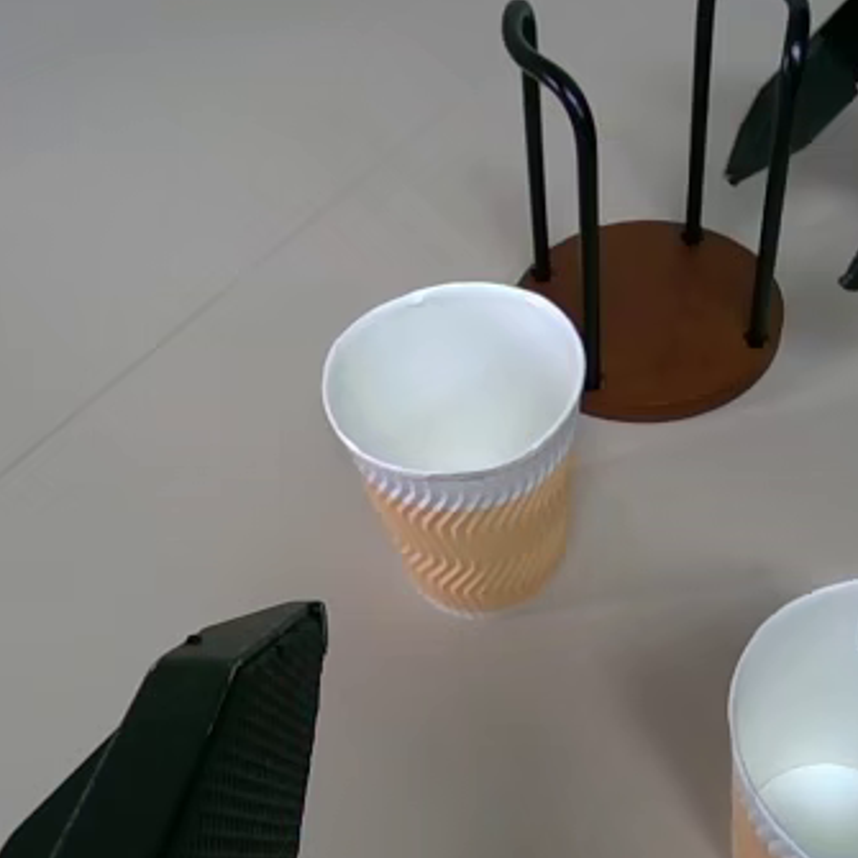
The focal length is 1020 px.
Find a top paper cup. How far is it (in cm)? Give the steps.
Location: (452, 385)
Opposite edges: (323, 382), (582, 382)
Size in pixels = 582 - 323 = 259 px
True size: about 7.5 cm
Depth = focal length * true size / size in pixels = 1020 * 7.5 / 259 = 29.5 cm
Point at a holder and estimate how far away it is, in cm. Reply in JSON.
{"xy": [692, 341], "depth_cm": 39.2}
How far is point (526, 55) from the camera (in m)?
0.315
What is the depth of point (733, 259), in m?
0.414
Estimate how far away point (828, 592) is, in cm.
23.5
